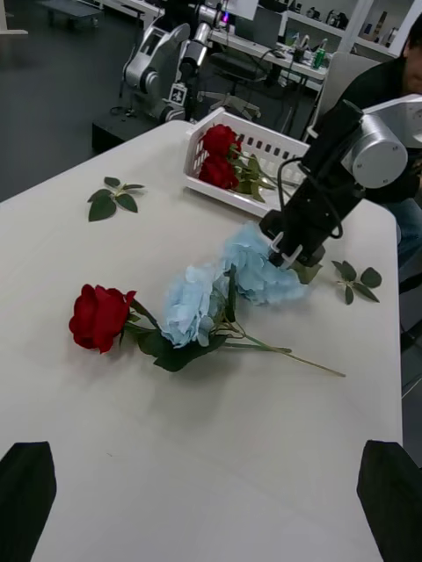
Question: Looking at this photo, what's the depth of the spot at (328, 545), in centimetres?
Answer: 35.0

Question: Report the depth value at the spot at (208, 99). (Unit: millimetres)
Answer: 3330

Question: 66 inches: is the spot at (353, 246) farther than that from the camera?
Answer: no

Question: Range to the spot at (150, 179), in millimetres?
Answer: 776

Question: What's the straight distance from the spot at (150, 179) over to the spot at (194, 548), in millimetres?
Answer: 673

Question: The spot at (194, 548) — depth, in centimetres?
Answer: 32.1

